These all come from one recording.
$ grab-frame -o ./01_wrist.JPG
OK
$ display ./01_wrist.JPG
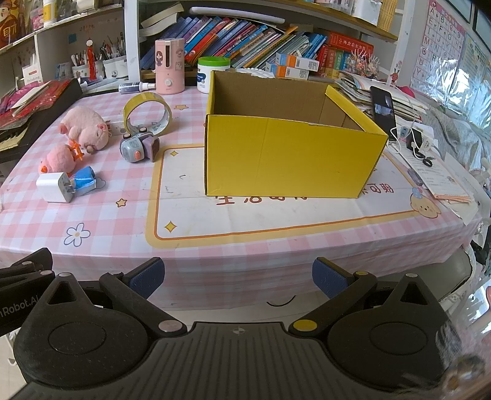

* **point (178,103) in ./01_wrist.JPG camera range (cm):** 53
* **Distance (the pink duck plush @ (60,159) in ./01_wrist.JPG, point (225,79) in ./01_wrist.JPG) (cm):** 31
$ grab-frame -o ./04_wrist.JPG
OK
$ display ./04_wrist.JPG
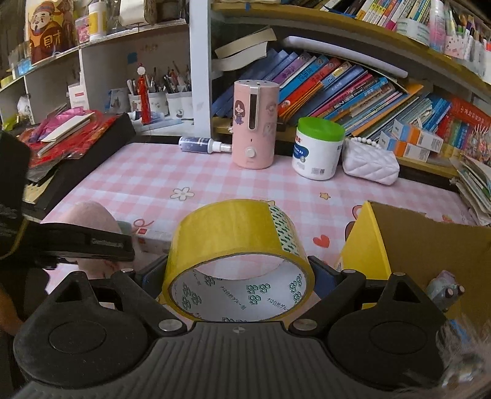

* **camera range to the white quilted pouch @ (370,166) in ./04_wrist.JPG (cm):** 39
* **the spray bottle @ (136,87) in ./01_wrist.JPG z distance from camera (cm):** 57
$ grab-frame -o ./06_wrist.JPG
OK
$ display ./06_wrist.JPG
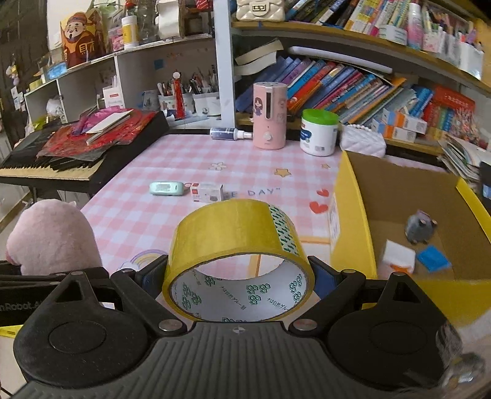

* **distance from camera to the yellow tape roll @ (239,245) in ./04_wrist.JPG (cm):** 10
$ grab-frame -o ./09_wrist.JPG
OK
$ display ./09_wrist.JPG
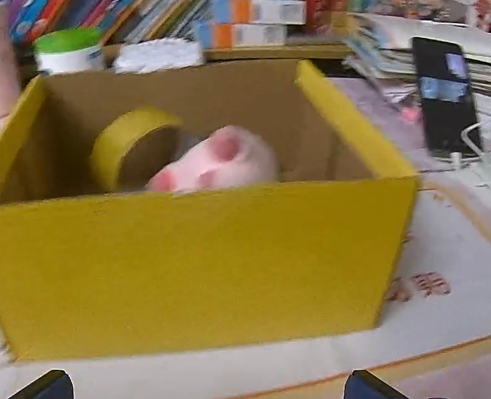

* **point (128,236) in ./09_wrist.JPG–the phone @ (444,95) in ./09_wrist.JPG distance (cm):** 45
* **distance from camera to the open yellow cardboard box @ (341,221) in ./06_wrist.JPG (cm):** 26
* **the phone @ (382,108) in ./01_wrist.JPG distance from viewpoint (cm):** 50
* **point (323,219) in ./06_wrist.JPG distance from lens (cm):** 35
